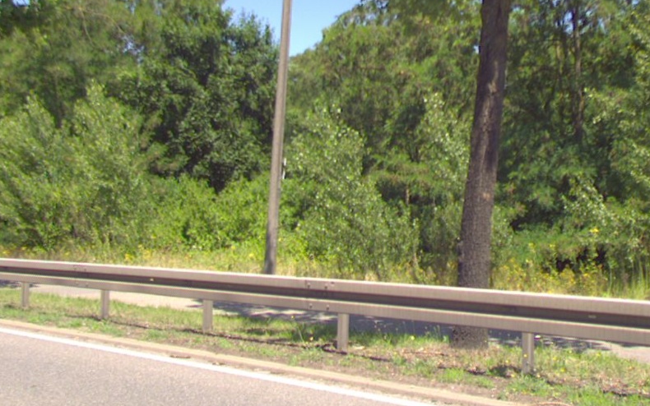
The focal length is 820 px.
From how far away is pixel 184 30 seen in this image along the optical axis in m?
35.2

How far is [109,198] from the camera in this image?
1089 inches

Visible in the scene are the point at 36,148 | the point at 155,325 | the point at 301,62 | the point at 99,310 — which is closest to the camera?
the point at 155,325

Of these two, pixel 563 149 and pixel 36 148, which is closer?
pixel 563 149

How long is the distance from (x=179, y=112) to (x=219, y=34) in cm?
356

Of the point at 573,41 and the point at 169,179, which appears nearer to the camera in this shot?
the point at 573,41

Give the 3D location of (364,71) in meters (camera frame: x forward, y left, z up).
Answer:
(26.51, -1.29, 4.17)

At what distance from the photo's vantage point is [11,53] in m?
32.9

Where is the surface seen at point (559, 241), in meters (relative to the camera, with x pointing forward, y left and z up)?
(18.26, -5.24, -0.82)

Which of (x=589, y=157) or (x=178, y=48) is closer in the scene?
(x=589, y=157)

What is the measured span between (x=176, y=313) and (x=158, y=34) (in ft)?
76.8

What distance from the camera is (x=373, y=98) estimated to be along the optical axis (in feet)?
84.9

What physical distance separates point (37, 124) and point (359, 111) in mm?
10690

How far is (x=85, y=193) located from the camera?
26.9 metres

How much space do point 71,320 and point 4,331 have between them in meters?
0.86

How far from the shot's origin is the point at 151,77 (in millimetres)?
32104

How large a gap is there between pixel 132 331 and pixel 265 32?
87.4 ft

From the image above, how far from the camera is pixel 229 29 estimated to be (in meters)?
34.7

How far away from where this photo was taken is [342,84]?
99.4ft

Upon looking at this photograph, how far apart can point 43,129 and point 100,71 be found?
704cm

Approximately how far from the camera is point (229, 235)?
25.0 metres

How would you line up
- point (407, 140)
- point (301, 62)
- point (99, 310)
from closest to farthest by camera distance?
point (99, 310) → point (407, 140) → point (301, 62)

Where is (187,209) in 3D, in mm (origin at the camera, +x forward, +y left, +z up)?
(28839, 4794, -205)
